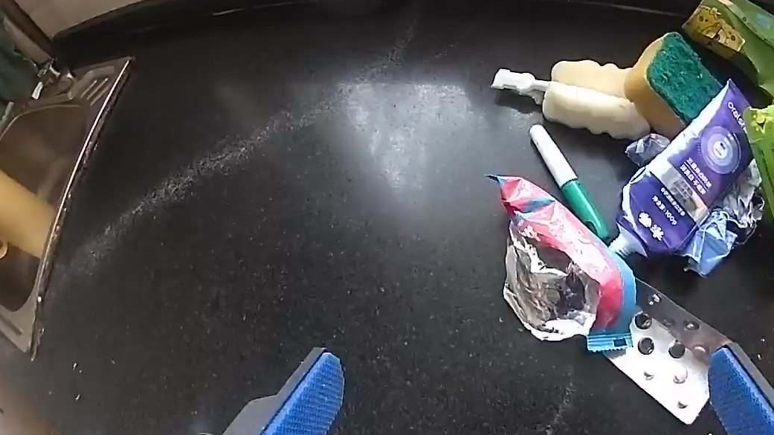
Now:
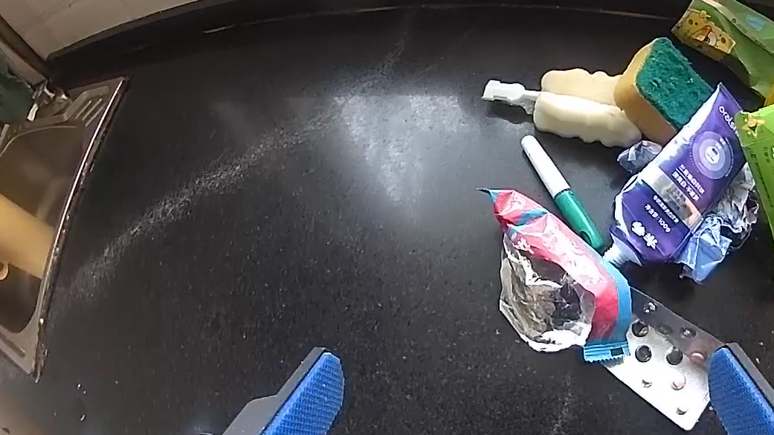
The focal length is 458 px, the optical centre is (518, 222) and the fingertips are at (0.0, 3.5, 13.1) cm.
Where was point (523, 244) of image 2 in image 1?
[530, 231]
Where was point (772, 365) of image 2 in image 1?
[772, 361]
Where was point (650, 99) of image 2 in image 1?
[660, 92]
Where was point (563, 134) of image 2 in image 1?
[571, 125]
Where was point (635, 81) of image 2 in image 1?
[645, 74]
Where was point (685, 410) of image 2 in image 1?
[686, 403]
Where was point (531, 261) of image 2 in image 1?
[537, 249]
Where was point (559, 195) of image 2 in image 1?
[566, 184]
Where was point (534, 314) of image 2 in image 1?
[539, 303]
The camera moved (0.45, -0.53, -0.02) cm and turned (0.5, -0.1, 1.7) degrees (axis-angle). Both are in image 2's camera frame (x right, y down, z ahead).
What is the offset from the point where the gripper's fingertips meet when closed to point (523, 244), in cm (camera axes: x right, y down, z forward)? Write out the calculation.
Same point in image 1: (530, 231)
Lens distortion: small
With the camera's turn undone = (530, 231) rotated by (-0.5, 0.1, -1.7) degrees = (531, 235)
Shift in y = 235 - 244 = -9 px, too small to triangulate
Depth ~ 26.6 cm
Right of the camera = (x - centre x) * depth / focal length = (523 - 518) * 26.6 / 458 = 0.3 cm
Down from the camera = (y - centre y) * depth / focal length = (244 - 222) * 26.6 / 458 = 1.3 cm
From the fingertips = (right, down, depth) - fingertips = (0.3, 1.3, 26.6) - (0.0, 3.5, 13.1) = (0.3, -2.2, 13.5) cm
Would closing now pinch that exact spot? no
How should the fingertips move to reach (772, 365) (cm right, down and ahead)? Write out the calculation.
Same point in image 1: (772, 361)
Lens distortion: too large to triangulate
Depth ~ 26.7 cm
Right of the camera ~ 17.3 cm
Down from the camera ~ 9.7 cm
From the fingertips = (right, down, depth) - fingertips = (17.3, 9.7, 26.7) - (0.0, 3.5, 13.1) = (17.3, 6.2, 13.6) cm
Would closing now pinch that exact spot? no
